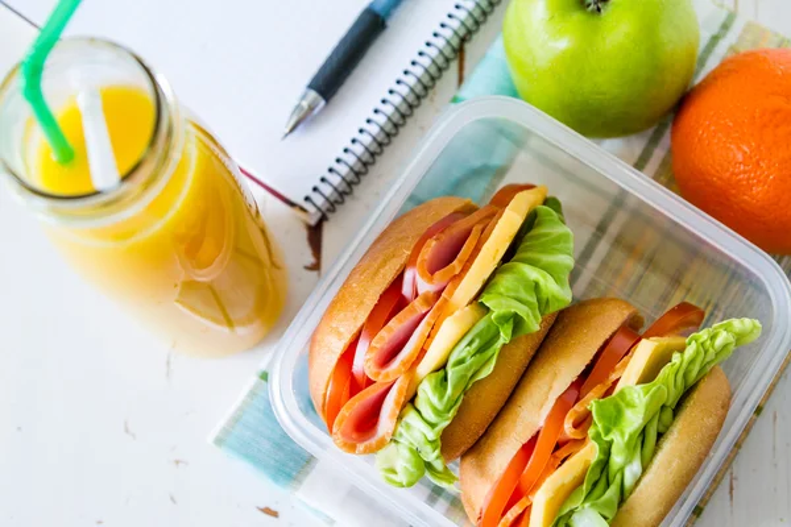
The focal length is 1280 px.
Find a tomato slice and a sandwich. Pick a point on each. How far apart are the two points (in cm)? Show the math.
Tomato slice: pixel (549, 438), depth ≈ 46.8 cm
Sandwich: pixel (438, 319), depth ≈ 46.5 cm
Gap in the image plane ≈ 6.0 cm
Depth gap = 46.8 − 46.5 = 0.3 cm
Total distance = √(gap in the image plane² + depth gap²) = √(6.0² + 0.3²) = 6.0 cm
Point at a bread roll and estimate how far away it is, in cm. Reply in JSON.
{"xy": [542, 390], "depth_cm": 47.6}
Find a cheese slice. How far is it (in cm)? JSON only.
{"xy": [496, 245], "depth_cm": 46.4}
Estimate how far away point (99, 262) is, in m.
0.434
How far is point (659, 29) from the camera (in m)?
0.487
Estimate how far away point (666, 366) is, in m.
0.452
